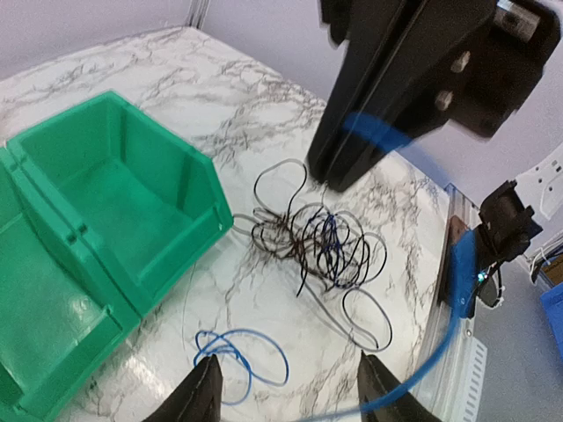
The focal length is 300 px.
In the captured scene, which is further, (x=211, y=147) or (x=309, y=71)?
(x=309, y=71)

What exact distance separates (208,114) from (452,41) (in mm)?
381

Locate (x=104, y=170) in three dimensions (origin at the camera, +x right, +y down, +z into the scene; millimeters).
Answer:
(-195, -50, 274)

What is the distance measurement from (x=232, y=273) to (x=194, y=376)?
0.193 metres

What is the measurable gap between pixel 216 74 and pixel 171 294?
0.401 meters

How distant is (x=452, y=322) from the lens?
33.1cm

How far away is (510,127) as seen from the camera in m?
0.443

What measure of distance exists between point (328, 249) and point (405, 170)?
0.274m

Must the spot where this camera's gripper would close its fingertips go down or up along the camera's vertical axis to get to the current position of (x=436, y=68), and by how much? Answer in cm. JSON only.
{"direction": "up", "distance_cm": 9.5}

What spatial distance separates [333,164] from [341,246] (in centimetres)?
26.4

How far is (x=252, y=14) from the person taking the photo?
0.566m

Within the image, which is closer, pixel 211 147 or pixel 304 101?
pixel 211 147

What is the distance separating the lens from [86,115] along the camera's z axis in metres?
0.225

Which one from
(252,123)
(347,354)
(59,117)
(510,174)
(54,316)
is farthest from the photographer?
(510,174)

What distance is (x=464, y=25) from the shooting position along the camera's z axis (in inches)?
2.46

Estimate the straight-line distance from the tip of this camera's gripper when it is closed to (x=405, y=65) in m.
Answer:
0.103

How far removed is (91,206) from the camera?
0.807ft

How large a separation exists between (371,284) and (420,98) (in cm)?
25.3

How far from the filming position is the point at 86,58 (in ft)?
1.266

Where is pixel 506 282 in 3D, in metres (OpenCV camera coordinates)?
(0.405, 0.121, 0.438)

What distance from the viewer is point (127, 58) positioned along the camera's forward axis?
422 mm

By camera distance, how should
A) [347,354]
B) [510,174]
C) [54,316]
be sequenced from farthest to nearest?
[510,174]
[347,354]
[54,316]

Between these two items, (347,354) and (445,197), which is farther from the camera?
(445,197)

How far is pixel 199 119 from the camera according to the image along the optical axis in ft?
1.256

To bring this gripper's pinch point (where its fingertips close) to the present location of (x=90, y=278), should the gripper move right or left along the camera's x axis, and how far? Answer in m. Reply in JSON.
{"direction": "left", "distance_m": 0.123}

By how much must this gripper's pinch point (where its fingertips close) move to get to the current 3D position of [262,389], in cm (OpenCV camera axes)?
(-2.1, 8.6, 12.0)

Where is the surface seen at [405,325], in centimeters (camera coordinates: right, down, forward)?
(13.4, 12.2, 30.1)
